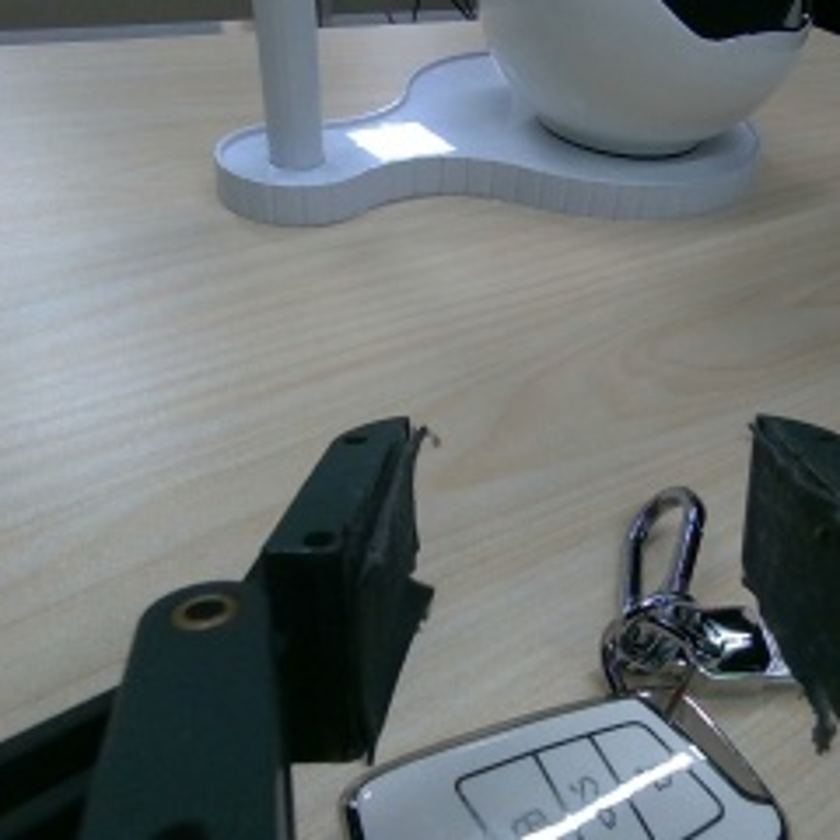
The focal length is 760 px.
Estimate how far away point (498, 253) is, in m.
0.271
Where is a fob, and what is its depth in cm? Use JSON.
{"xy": [617, 768], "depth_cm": 11.9}
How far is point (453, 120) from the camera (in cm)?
32.1
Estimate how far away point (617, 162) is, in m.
0.307
